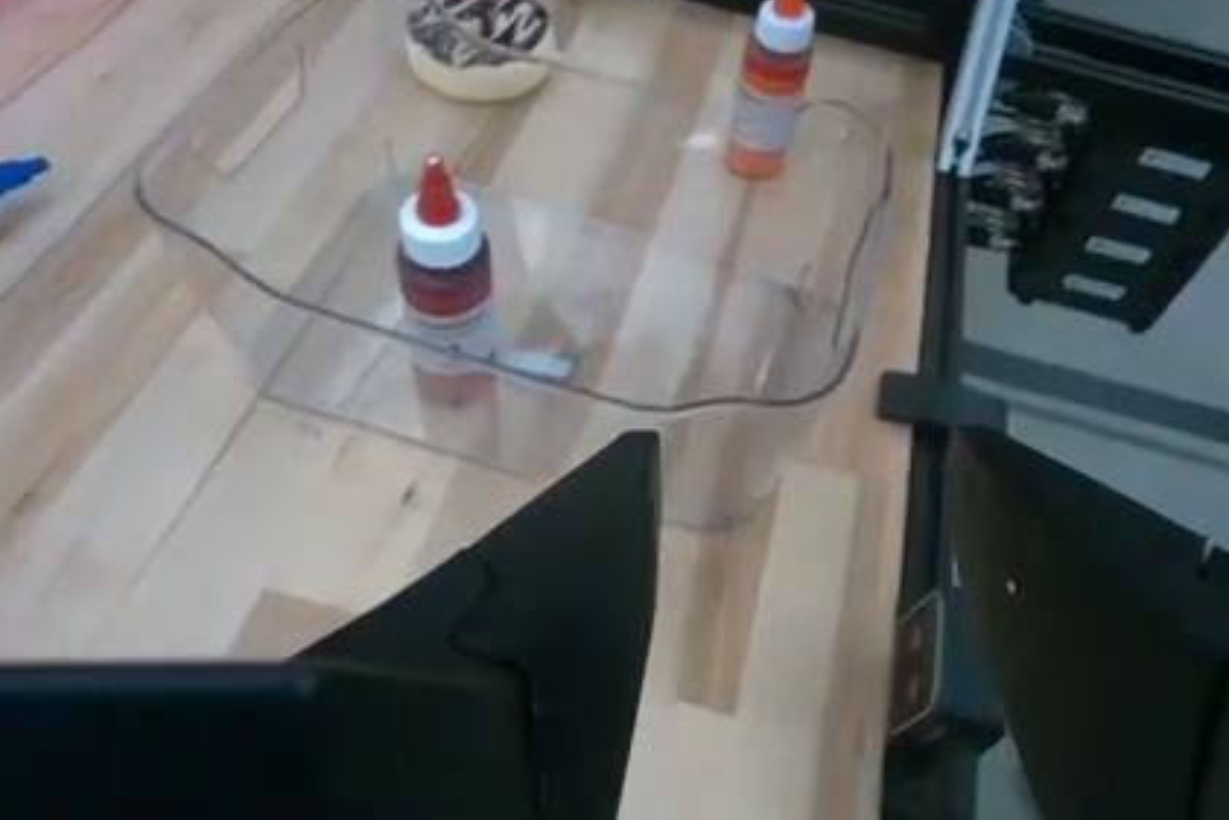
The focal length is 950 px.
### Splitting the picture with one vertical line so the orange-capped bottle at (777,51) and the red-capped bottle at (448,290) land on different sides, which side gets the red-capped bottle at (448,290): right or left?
left

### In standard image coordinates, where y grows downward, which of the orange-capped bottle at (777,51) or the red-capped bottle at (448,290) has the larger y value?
the red-capped bottle

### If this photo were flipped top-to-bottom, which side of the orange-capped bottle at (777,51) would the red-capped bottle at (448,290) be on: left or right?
left

